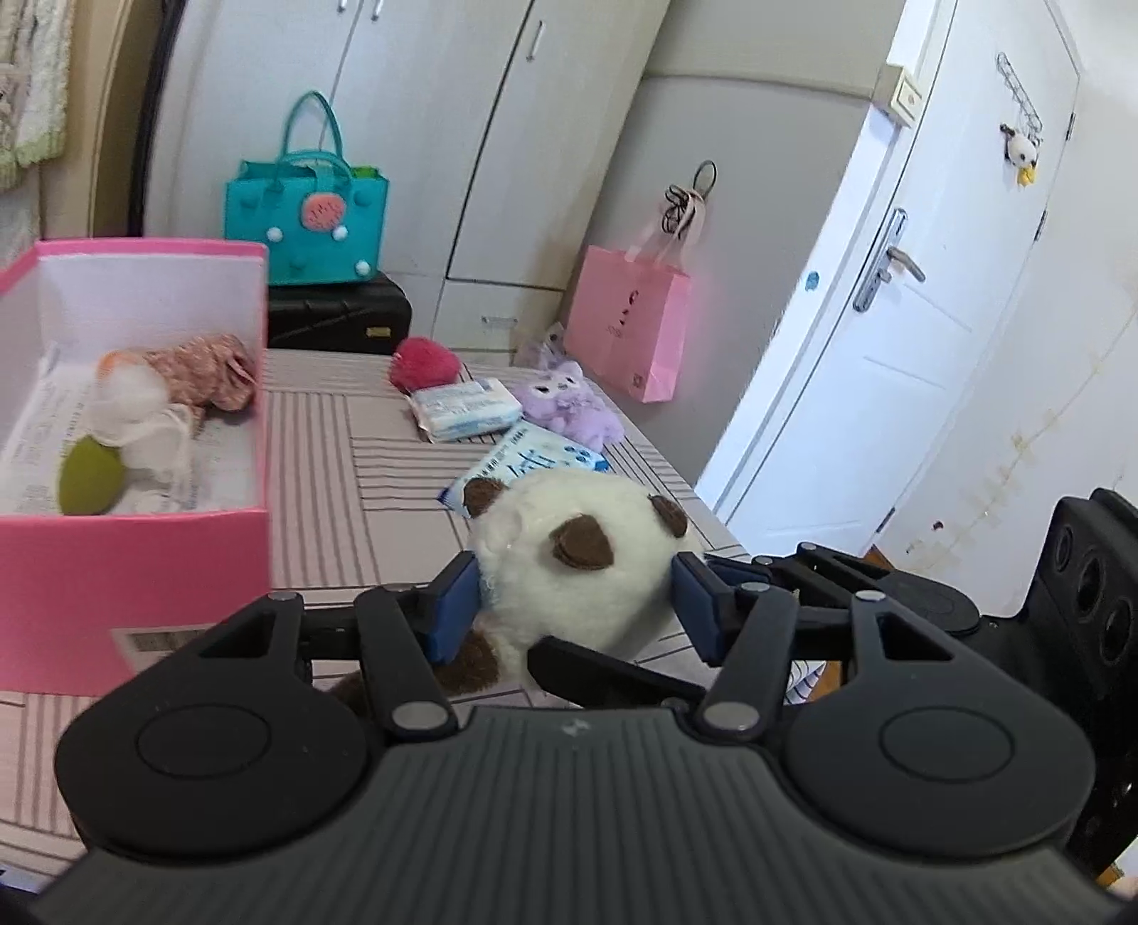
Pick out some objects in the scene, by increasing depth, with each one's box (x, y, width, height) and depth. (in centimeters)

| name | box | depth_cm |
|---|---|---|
| pink scrunchie | [142, 334, 114, 77] | 28.4 |
| blue white packet | [439, 421, 171, 96] | 40.0 |
| white tissue pack | [408, 378, 114, 64] | 40.7 |
| red fuzzy ball | [389, 337, 73, 56] | 43.0 |
| purple plush toy | [510, 361, 114, 91] | 44.6 |
| white door | [144, 0, 216, 238] | 64.8 |
| teal felt handbag | [224, 91, 164, 194] | 76.7 |
| white door | [334, 0, 194, 280] | 86.1 |
| black case | [268, 274, 144, 81] | 91.2 |
| white door | [449, 0, 220, 289] | 101.5 |
| white door | [727, 0, 351, 554] | 106.3 |
| pink paper bag | [564, 190, 141, 213] | 106.7 |

